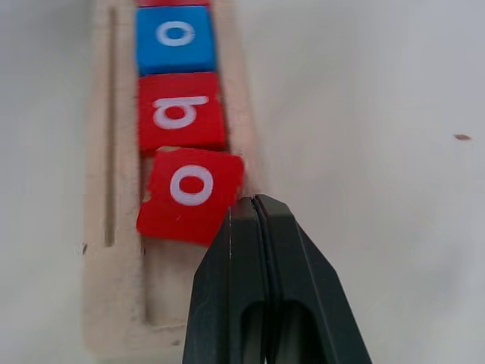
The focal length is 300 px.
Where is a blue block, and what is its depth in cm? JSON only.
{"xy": [174, 34], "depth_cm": 11.7}
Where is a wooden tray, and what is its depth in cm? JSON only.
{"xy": [137, 280], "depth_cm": 8.7}
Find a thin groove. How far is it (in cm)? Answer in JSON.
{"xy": [111, 13], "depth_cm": 12.4}
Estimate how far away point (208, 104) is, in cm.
10.7
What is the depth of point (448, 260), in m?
0.107
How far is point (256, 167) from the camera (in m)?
0.107
